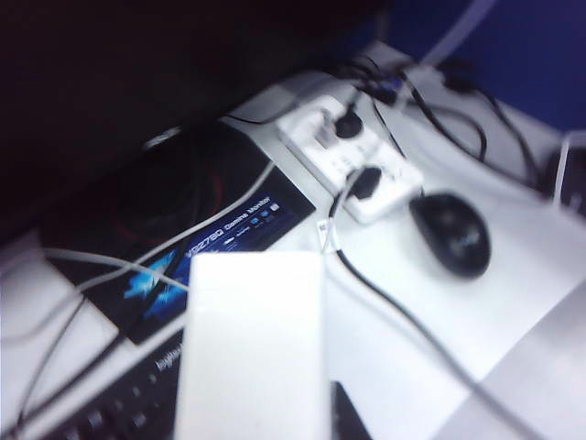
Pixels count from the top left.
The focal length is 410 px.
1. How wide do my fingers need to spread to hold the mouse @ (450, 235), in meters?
Looks like 0.062 meters.
